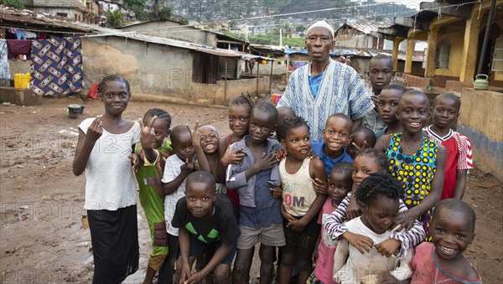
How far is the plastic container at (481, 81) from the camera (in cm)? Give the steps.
Opposite edges: (480, 73), (480, 90)
Actual span ≈ 30.1 cm
Apparent span = 90 − 73 = 17 px
Focal length ≈ 380 px
Distance = focal length × actual span ÷ apparent span = 380 × 30.1 ÷ 17 = 672.8 cm
